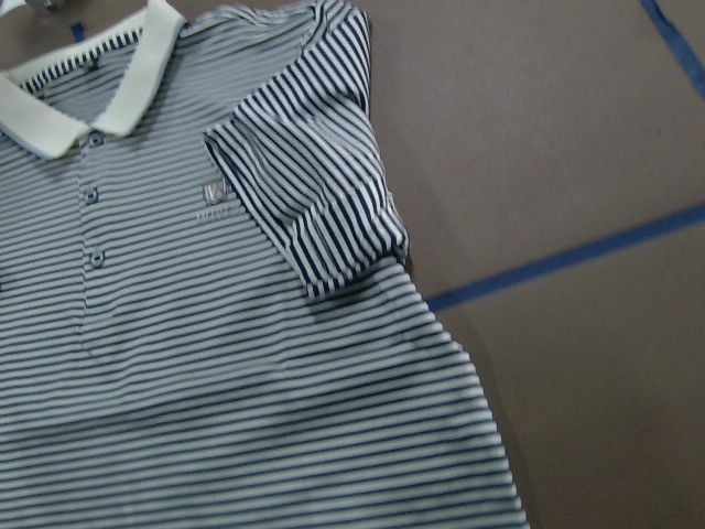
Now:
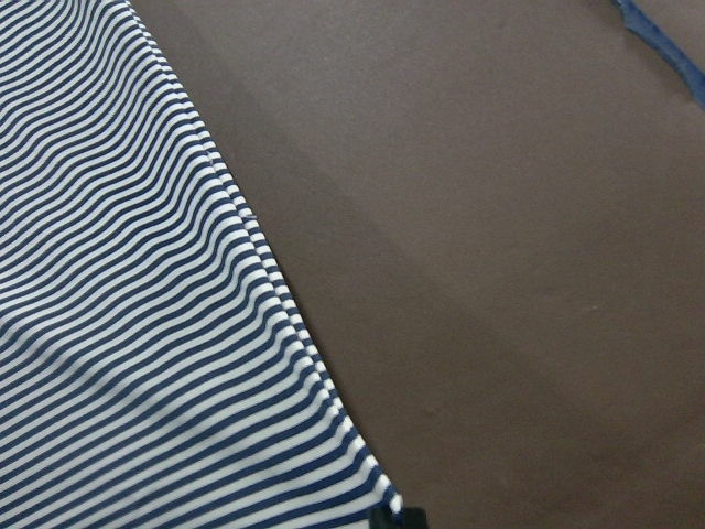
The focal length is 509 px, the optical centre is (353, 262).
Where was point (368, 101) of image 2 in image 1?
out of view
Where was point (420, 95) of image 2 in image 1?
out of view
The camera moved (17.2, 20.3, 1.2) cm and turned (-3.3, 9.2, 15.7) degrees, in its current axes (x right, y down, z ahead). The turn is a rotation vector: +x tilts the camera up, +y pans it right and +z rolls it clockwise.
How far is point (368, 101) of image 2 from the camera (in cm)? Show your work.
In image 1: out of view, so can't triangulate
Depth ≈ 23.1 cm
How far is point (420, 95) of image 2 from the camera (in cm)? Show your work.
In image 1: out of view, so can't triangulate
Depth ≈ 22.7 cm
